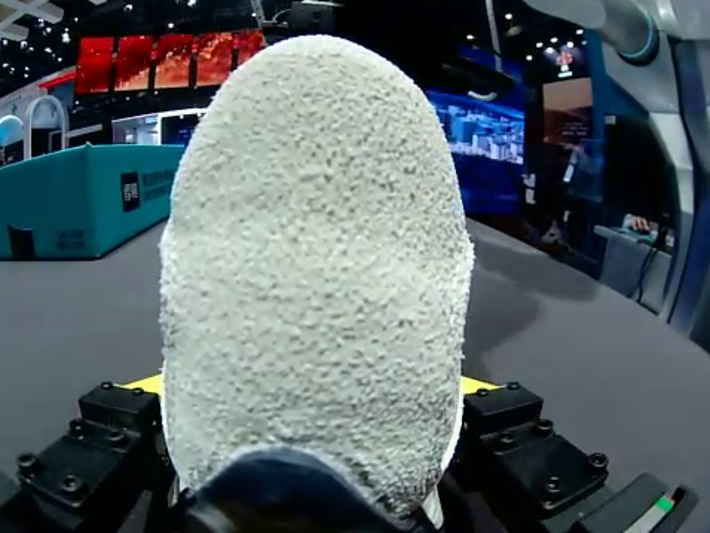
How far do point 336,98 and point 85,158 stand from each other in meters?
0.368

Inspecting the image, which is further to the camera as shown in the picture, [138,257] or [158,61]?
[158,61]

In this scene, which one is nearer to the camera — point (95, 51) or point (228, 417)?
point (228, 417)

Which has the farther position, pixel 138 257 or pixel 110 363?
pixel 138 257

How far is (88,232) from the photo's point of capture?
0.900 ft

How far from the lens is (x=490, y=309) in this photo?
0.242 metres

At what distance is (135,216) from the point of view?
15.05 inches

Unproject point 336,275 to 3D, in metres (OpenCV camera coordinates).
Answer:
(-0.003, 0.002, 0.054)

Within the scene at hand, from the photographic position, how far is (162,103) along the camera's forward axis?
12.753ft

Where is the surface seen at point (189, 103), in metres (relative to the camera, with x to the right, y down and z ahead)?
(-2.611, -2.650, 4.059)

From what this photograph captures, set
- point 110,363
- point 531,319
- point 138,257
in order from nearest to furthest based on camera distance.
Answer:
point 110,363 → point 531,319 → point 138,257

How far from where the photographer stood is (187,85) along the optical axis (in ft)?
12.900

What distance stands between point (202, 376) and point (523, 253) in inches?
17.65

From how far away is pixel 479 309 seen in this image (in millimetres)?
240

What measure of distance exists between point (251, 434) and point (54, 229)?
1.380 ft

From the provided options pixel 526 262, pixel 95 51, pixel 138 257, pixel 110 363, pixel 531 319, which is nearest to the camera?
pixel 110 363

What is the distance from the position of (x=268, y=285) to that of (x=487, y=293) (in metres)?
0.261

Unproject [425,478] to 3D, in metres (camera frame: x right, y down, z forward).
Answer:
(0.017, 0.047, 0.057)

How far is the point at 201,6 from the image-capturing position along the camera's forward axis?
11.144ft

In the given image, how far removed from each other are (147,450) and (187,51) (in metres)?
5.720

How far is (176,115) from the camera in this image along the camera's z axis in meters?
4.076

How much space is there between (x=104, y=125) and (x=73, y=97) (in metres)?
0.958

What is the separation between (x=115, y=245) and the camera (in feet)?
1.069
